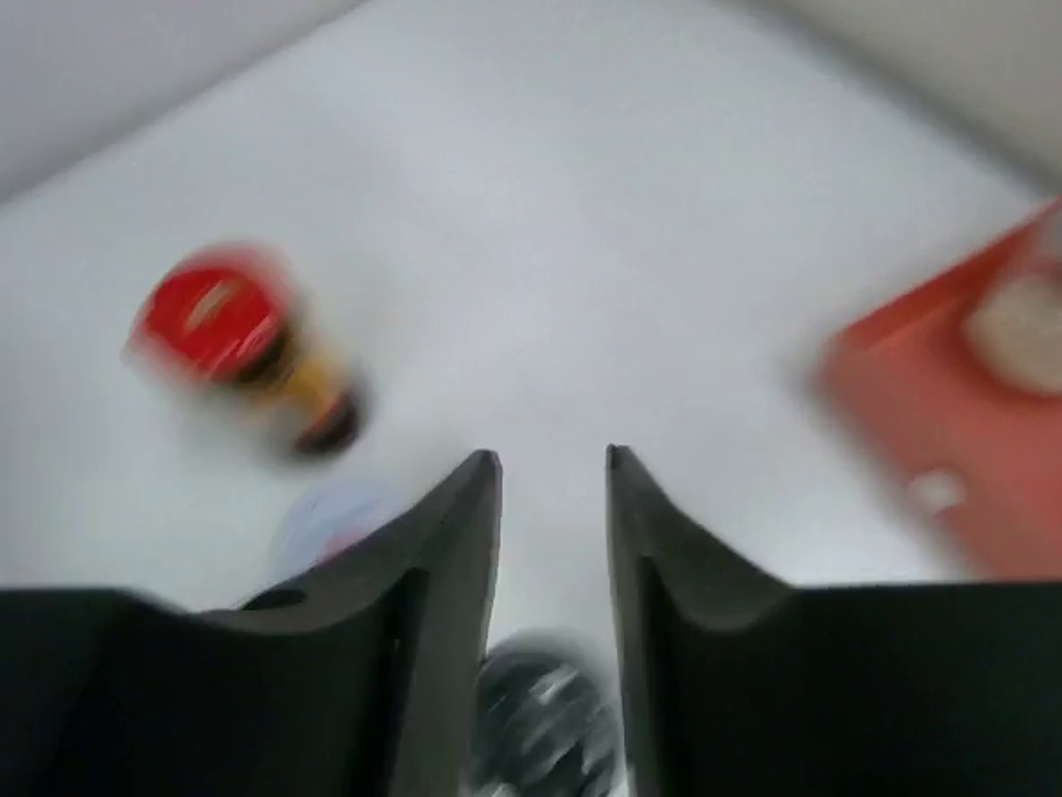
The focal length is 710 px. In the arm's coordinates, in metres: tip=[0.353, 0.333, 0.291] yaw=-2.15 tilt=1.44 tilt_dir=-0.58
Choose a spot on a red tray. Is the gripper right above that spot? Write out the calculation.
Red tray: pixel (1037, 481)
Going straight down, the gripper lands at: (591, 674)
Offset right in the image ≈ 0.254 m
Offset up in the image ≈ 0.092 m
Image right, in the arm's axes = (cos(yaw), sin(yaw)) = (cos(-2.15), sin(-2.15)) = (-0.547, -0.837)
Image up, in the arm's axes = (-sin(yaw), cos(yaw)) = (0.837, -0.547)
Move = offset right × image right + offset up × image up = 0.254 × (-0.547, -0.837) + 0.092 × (0.837, -0.547) = (-0.062, -0.263) m
Goal = tip + move = (0.353, 0.333) + (-0.062, -0.263) = (0.291, 0.070) m
Length of the move = √((-0.062)² + (-0.263)²) = 0.270 m
Lined up (within 0.02 m)? 0.270 ≥ 0.02, so no
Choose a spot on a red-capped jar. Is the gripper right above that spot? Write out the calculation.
Red-capped jar: pixel (217, 320)
Going straight down, the gripper lands at: (591, 674)
Offset right in the image ≈ -0.159 m
Offset up in the image ≈ 0.126 m
Image right, in the arm's axes = (cos(yaw), sin(yaw)) = (cos(-2.15), sin(-2.15)) = (-0.547, -0.837)
Image up, in the arm's axes = (-sin(yaw), cos(yaw)) = (0.837, -0.547)
Move = offset right × image right + offset up × image up = -0.159 × (-0.547, -0.837) + 0.126 × (0.837, -0.547) = (0.192, 0.064) m
Goal = tip + move = (0.353, 0.333) + (0.192, 0.064) = (0.545, 0.397) m
Length of the move = √(0.192² + 0.064²) = 0.202 m
Lined up (within 0.02 m)? 0.202 ≥ 0.02, so no
